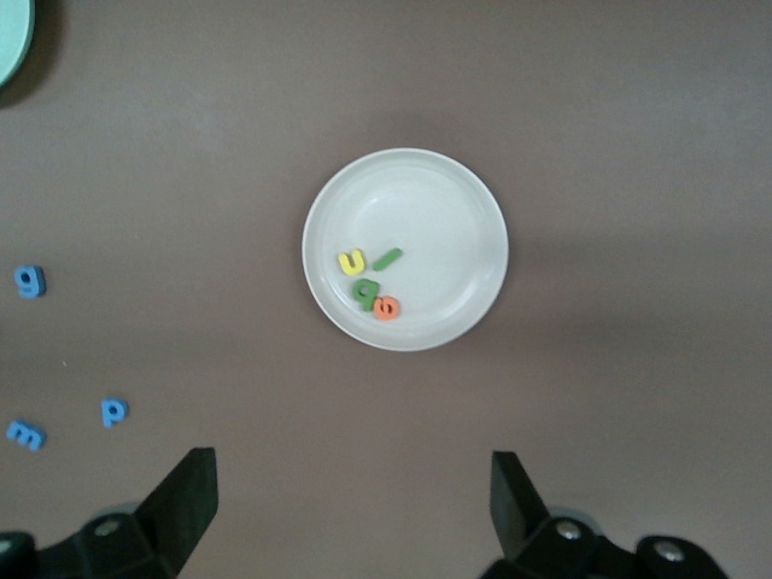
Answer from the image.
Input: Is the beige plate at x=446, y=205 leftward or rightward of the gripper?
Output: right
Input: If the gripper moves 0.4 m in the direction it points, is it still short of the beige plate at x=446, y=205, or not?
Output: No
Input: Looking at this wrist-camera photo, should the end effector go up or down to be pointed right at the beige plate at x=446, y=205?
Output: up
